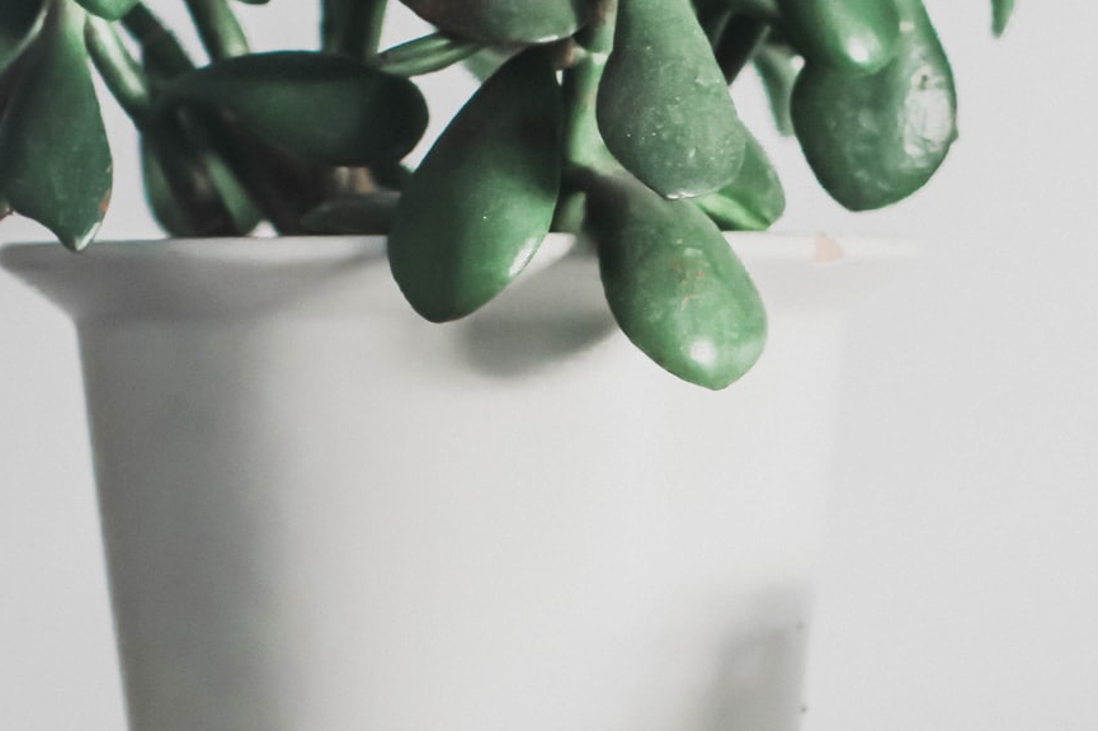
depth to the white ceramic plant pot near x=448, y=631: 64.6 centimeters
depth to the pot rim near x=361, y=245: 63.3 centimeters
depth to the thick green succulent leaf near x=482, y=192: 60.9 centimeters
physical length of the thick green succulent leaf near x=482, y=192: 5.4 centimeters
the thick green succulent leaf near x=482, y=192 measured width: 2.6 centimeters
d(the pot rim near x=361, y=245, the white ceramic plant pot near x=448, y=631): 7.5 centimeters
